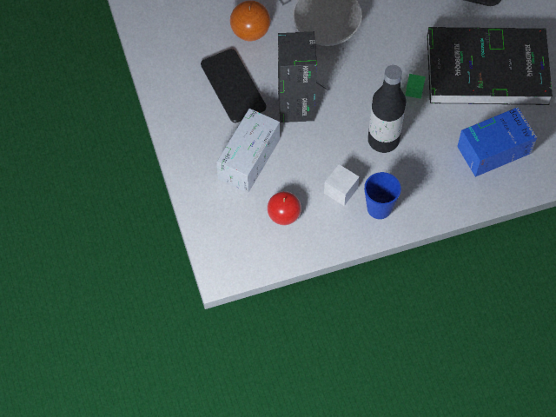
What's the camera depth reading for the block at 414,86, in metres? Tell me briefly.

Around 2.42 m.

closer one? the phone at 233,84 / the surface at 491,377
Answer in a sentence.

The phone at 233,84 is nearer.

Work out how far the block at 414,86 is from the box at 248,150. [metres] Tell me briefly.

Somewhere around 0.35 m.

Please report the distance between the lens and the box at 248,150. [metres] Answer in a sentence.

Its depth is about 2.32 m.

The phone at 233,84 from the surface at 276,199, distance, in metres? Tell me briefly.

Best guess: 0.29 m.

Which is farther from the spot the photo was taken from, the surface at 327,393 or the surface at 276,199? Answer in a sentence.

It's the surface at 327,393.

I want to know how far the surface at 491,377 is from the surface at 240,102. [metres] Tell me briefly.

Straight line: 0.99 m.

